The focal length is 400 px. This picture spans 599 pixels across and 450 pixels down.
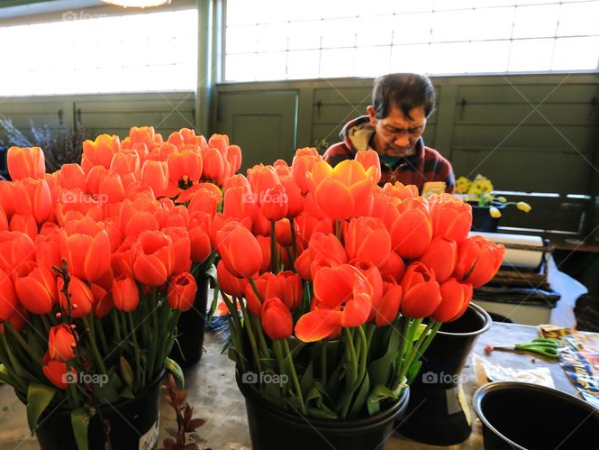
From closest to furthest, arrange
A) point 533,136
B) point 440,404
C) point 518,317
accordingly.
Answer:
point 440,404 < point 518,317 < point 533,136

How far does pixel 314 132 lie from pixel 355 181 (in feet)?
12.6

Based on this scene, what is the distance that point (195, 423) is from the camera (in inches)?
15.4

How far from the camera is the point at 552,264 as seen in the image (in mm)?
2641

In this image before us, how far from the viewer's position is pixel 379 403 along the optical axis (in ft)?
1.52

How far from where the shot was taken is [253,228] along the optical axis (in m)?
0.47

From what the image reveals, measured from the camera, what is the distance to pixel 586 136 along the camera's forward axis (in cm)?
371

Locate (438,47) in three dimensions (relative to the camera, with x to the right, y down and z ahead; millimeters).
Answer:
(1293, -1697, 3954)

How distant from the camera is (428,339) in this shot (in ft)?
1.56

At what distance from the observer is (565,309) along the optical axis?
8.14ft

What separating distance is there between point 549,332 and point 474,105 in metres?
3.07

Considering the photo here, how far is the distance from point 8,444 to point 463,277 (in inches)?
30.1

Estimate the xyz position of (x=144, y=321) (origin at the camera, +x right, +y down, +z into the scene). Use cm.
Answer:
(-19, 12, 47)

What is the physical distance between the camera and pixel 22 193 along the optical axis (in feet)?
1.46

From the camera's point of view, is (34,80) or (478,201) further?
(34,80)

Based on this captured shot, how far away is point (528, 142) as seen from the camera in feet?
12.4

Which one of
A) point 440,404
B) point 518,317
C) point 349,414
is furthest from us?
point 518,317

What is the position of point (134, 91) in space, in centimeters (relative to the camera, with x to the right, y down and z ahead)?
(-200, -161, 453)

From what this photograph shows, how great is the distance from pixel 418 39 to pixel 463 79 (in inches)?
24.1

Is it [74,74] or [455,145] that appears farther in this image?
[74,74]

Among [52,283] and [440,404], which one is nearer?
[52,283]

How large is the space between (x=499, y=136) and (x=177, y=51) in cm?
360

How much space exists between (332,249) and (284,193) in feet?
0.32
